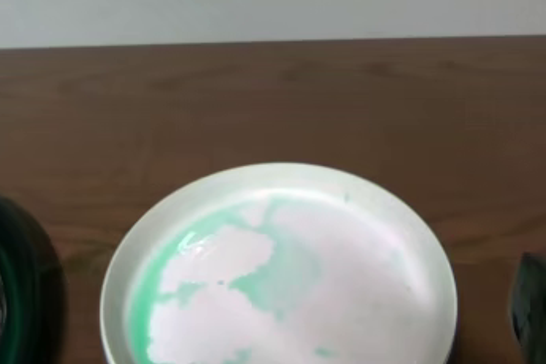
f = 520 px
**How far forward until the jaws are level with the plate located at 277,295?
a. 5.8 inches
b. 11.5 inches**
a

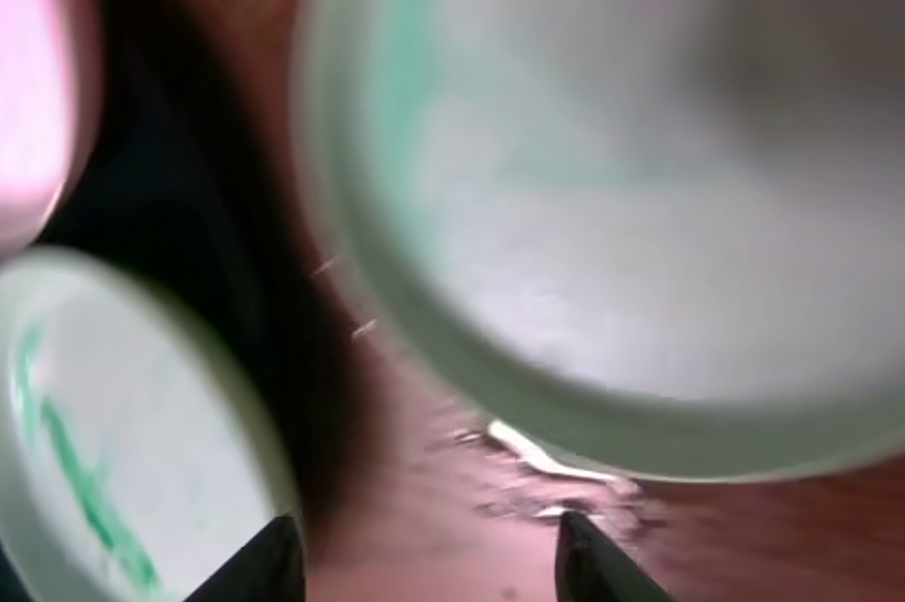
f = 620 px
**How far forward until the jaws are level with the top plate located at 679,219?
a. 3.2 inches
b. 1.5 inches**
a

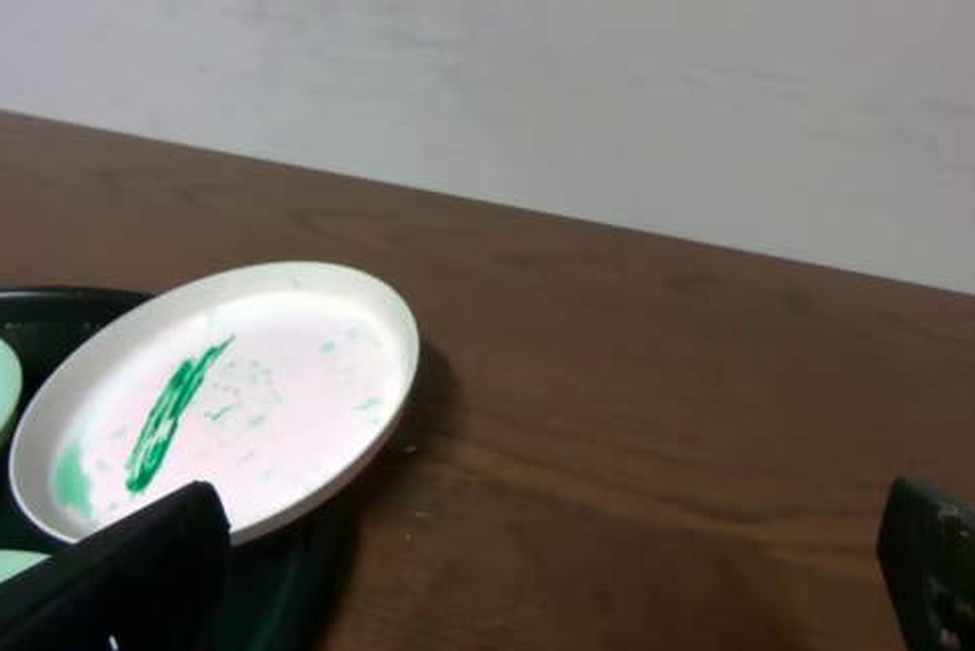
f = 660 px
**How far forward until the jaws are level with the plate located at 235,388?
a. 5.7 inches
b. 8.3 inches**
b

